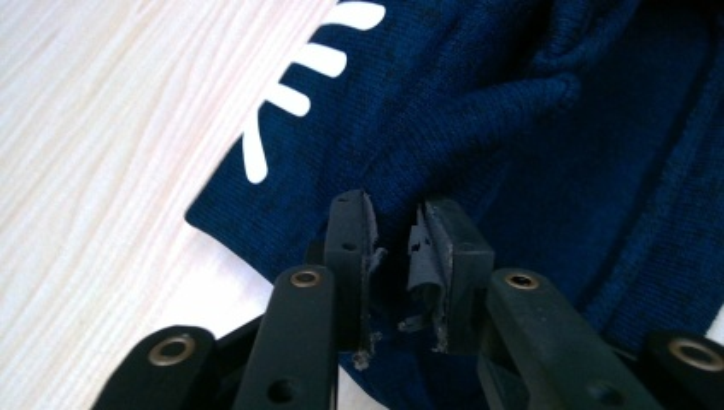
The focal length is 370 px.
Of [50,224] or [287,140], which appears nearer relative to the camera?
[287,140]

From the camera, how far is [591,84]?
0.161 meters

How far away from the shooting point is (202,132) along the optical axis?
20.7 cm

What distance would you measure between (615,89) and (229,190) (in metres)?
0.173

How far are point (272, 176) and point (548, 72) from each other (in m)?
0.107

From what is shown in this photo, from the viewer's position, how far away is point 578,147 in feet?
0.493

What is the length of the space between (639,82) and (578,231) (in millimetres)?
78

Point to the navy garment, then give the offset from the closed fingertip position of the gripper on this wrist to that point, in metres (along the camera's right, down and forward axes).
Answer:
[513,128], offset (0.032, -0.028, -0.012)

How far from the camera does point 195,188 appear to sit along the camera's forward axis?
7.68 inches

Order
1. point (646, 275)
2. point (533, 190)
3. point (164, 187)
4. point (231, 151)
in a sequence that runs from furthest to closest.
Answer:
point (164, 187), point (231, 151), point (533, 190), point (646, 275)

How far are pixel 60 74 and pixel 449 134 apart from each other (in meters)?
0.281

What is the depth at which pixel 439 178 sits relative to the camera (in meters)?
0.105

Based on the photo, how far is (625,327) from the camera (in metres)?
0.116

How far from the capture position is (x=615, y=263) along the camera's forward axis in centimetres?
12.5

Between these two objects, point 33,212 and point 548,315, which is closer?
point 548,315

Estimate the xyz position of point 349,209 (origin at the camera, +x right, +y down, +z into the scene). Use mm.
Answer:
(-3, 1, 95)

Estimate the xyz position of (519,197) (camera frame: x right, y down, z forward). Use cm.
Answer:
(6.2, -0.3, 14.6)

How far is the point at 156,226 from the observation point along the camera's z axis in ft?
0.631
